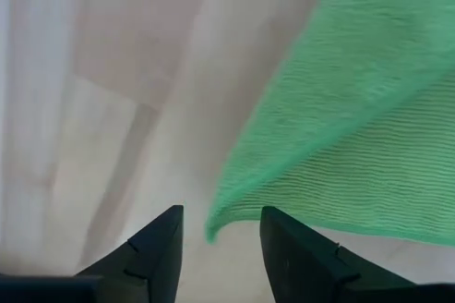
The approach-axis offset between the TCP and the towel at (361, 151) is 3 centimetres.
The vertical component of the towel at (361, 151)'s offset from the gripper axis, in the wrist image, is 2 centimetres up.
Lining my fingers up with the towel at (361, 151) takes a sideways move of 6 centimetres to the right.
